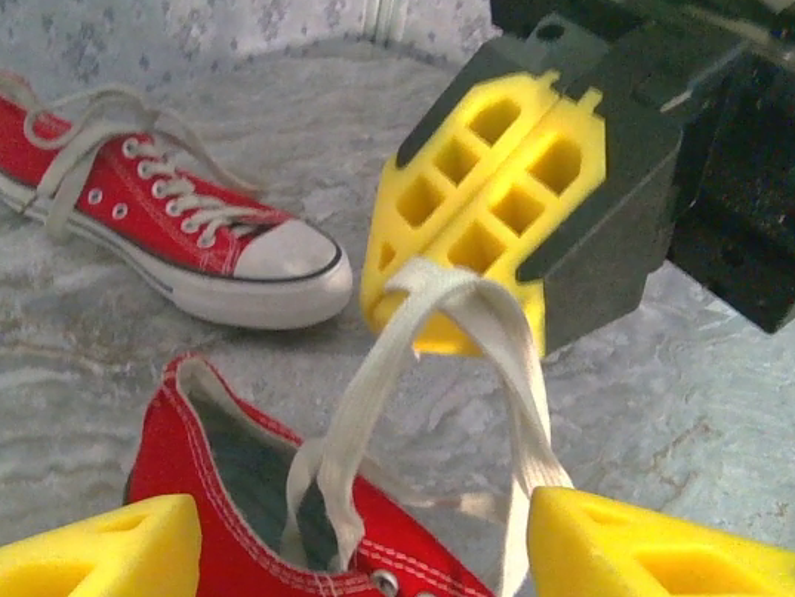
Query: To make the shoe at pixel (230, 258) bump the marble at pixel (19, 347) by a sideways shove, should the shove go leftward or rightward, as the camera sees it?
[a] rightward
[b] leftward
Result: [b] leftward
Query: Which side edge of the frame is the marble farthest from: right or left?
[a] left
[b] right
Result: [b] right
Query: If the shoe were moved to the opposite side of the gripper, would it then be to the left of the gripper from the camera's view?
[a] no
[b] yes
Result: [a] no
